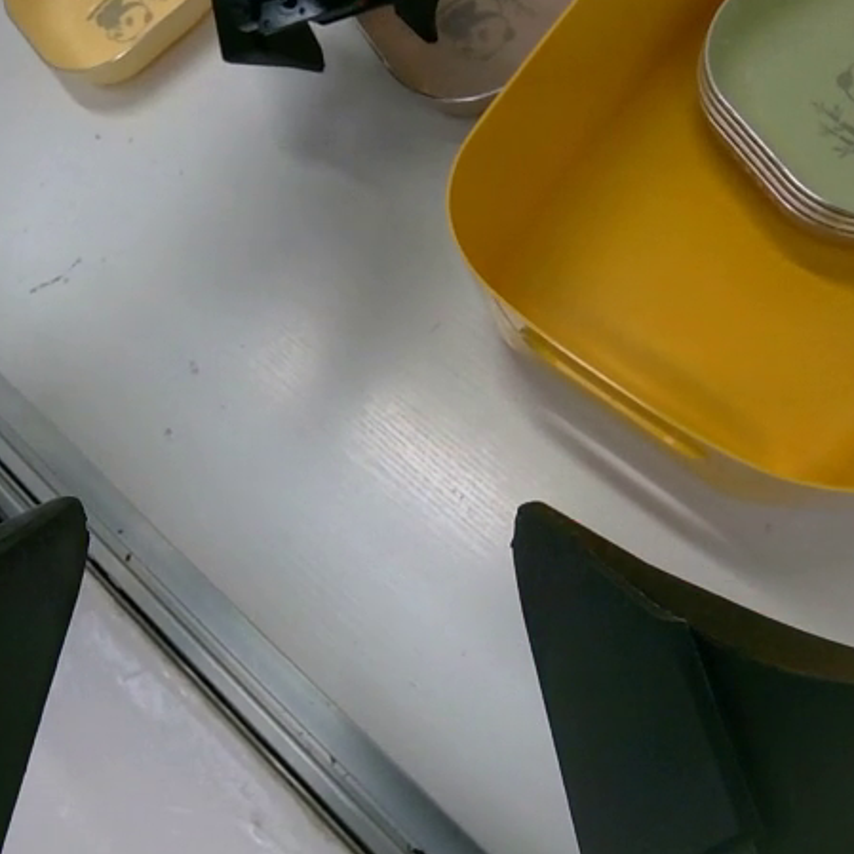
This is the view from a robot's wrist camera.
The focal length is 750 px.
The green plate located at (809, 48) sits 378 millimeters from the gripper's fingertips.
